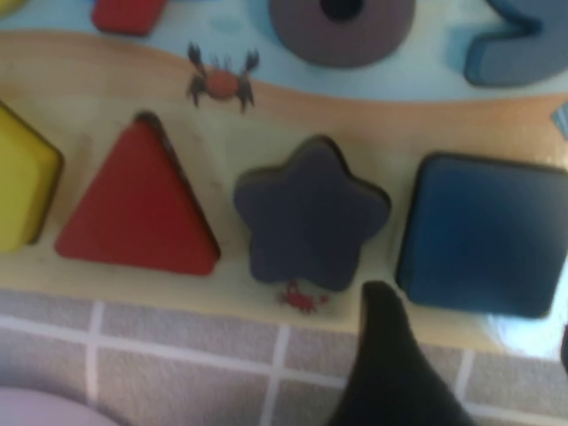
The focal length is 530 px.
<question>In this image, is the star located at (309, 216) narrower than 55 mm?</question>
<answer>Yes</answer>
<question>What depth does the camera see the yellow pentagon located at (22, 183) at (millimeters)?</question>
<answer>Approximately 118 mm</answer>
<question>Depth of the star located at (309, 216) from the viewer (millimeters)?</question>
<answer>Approximately 118 mm</answer>
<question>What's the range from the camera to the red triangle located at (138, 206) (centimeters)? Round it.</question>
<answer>Approximately 12 cm</answer>
